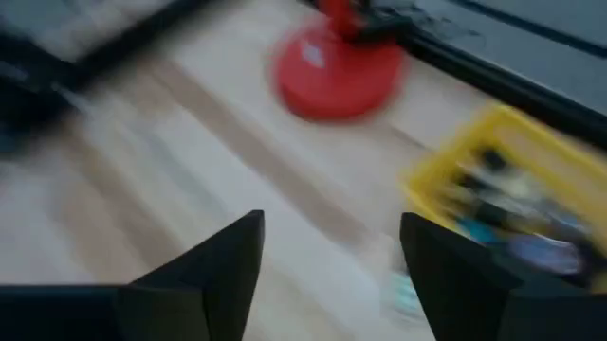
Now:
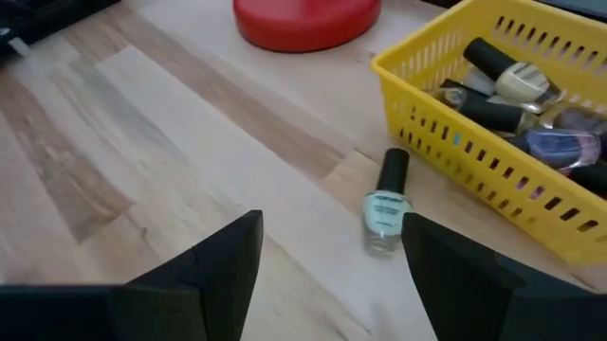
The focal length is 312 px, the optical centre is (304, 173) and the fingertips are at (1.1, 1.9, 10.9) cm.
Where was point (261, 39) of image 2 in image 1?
[299, 110]
